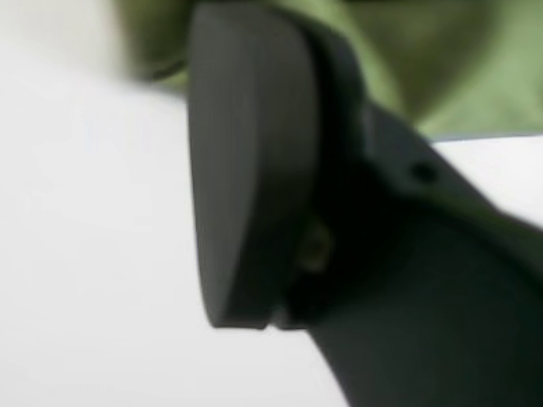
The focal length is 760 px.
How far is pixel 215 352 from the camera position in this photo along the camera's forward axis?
209mm

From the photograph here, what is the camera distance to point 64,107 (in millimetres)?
199

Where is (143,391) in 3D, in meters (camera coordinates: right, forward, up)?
(-0.034, 0.205, -0.049)

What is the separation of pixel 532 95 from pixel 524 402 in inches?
6.63

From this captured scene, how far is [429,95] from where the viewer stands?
0.21m

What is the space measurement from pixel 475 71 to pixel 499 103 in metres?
0.01

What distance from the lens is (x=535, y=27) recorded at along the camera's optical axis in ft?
0.71

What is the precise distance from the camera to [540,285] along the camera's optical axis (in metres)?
0.07

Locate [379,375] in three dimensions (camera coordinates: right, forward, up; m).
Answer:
(0.011, 0.091, -0.018)

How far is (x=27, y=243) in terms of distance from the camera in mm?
198

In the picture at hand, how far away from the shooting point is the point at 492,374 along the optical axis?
76 mm

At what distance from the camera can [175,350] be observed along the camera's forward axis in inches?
8.13

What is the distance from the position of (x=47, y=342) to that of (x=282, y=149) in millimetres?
136

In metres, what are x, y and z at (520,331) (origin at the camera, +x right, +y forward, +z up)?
(0.020, 0.072, -0.010)

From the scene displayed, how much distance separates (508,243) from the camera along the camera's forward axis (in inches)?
2.94
